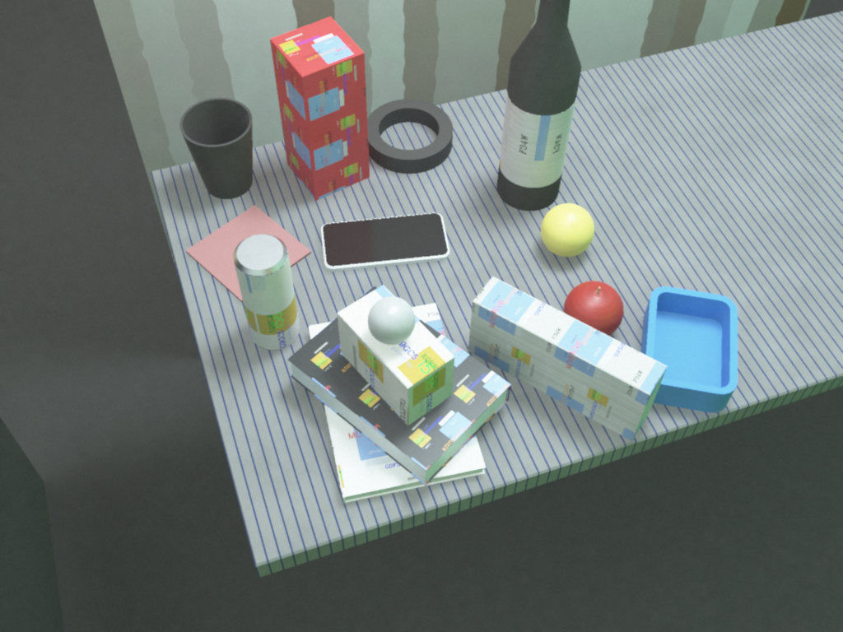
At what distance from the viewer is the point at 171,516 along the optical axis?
1.600 metres

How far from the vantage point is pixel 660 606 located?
1519mm

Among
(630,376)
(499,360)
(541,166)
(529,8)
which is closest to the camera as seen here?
(630,376)

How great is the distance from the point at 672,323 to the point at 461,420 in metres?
0.282

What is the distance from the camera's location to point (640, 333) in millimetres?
1035

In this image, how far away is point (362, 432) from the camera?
941 millimetres

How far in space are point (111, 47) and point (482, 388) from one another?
0.676 metres

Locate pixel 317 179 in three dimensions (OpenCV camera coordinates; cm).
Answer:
(-12.2, -16.0, 111.9)

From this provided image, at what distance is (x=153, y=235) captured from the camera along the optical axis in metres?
1.967

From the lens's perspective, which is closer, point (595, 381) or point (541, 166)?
point (595, 381)

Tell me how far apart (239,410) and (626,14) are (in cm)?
90.9

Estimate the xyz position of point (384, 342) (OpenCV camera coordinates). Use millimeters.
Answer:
(-34, 24, 865)

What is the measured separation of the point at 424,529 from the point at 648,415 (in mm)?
705

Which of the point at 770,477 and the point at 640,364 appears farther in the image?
the point at 770,477

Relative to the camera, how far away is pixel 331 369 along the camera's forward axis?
94.8 centimetres

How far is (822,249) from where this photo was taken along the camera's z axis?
43.71 inches

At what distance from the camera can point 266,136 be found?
1418 mm

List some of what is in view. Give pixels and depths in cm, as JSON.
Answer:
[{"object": "ball", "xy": [391, 320], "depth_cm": 85.0}]
